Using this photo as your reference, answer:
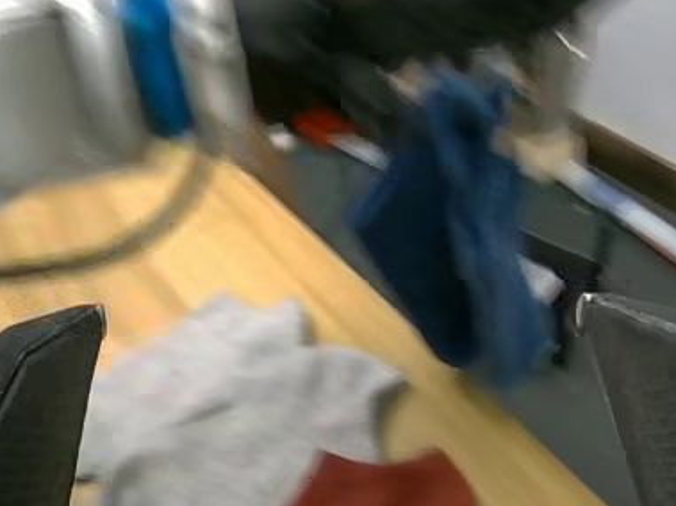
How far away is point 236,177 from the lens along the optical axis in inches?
21.68

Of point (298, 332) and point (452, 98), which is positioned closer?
point (452, 98)

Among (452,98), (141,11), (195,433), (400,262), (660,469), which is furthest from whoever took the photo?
(195,433)

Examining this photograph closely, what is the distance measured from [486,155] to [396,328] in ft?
0.530

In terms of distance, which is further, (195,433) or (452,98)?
(195,433)

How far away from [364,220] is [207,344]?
0.179m

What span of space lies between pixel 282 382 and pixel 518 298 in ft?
0.486

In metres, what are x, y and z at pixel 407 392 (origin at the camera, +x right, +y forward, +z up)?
(0.037, 0.386, -0.076)

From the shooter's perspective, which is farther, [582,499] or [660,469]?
[582,499]

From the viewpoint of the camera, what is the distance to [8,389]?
70 millimetres

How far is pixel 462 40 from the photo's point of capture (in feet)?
0.716

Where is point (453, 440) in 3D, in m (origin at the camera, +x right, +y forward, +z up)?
(0.058, 0.361, -0.095)

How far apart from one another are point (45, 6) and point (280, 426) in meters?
0.259

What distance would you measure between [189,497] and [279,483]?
48mm

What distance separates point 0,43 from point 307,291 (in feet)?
0.950

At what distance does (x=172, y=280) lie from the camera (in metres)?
0.488

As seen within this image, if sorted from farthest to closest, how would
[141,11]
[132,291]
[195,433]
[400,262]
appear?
[132,291]
[195,433]
[400,262]
[141,11]

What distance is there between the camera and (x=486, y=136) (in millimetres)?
275

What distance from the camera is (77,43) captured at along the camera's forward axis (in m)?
0.197

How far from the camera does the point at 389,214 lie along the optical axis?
299mm

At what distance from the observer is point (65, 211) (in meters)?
0.577

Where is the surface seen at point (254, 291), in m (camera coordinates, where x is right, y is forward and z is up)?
(-0.056, 0.464, -0.025)

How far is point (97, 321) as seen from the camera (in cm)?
9.9
